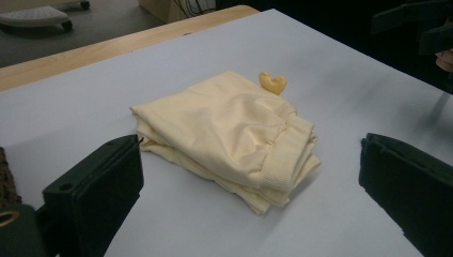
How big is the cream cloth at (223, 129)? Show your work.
True span ≈ 18.9 cm
Endpoints: (165, 97), (305, 175)
Span in pixels = sqrt((305 - 165)^2 + (175 - 97)^2) = 160 px
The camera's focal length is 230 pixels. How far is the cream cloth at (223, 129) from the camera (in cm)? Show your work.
Depth = focal length * true span / span in pixels = 230 * 18.9 / 160 = 27.2 cm
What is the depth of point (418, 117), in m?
0.37
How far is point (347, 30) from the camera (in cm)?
73.2
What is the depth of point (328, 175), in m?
0.28
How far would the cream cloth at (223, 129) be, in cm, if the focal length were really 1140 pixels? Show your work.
Depth = focal length * true span / span in pixels = 1140 * 18.9 / 160 = 134.7 cm
